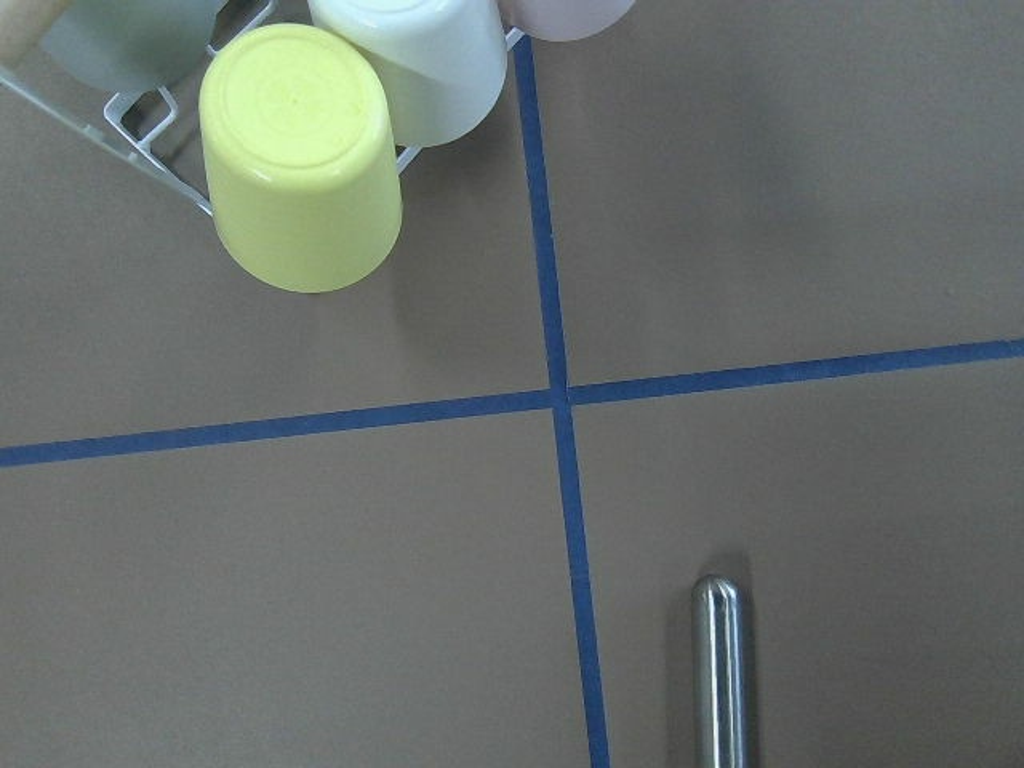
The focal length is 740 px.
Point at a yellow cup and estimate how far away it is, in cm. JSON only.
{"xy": [293, 104], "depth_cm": 23.1}
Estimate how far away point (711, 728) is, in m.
0.370
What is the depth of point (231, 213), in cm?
25.5
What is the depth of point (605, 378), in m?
0.383
